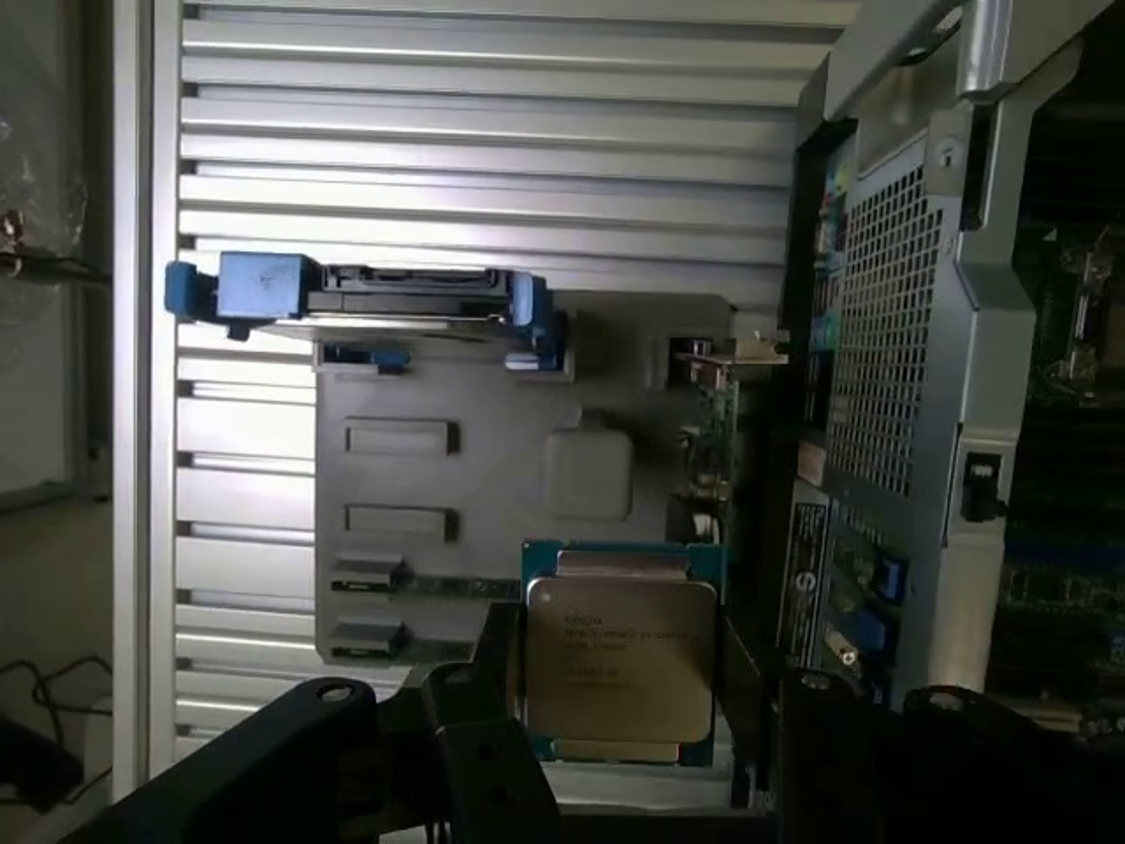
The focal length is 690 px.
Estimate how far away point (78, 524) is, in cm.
125.8
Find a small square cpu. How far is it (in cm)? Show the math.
Location: (623, 616)
Opposite edges: (617, 760), (624, 545)
Size in the image = sqrt((624 - 617)^2 + (760 - 545)^2) = 215 px
Actual size ≈ 4.4 cm
Depth = focal length * actual size / size in the image = 690 * 4.4 / 215 = 14.1 cm
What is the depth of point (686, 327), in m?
0.355
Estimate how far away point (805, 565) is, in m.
0.349
